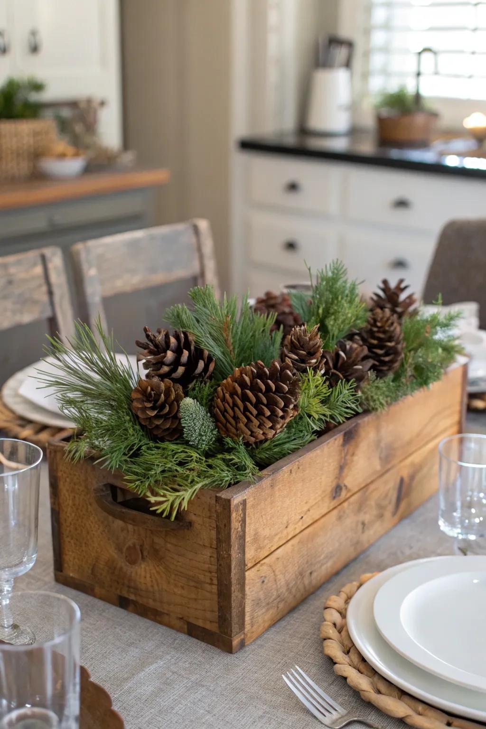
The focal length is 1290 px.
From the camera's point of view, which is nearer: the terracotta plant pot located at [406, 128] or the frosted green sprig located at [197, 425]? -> frosted green sprig
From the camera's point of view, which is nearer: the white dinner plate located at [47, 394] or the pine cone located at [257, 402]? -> pine cone
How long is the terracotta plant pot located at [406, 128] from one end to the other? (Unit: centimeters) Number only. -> 20
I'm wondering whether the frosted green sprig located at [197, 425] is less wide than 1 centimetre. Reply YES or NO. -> NO
